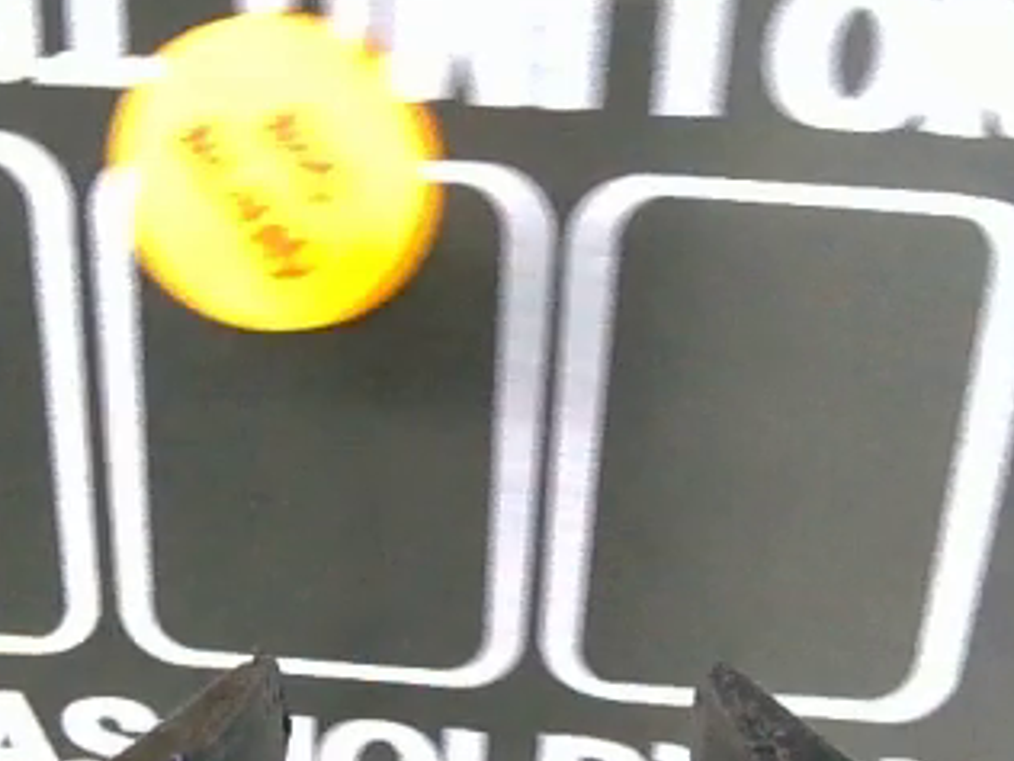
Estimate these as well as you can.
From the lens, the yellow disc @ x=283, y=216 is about 203 millimeters away.
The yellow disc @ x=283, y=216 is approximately 51 millimeters in width.
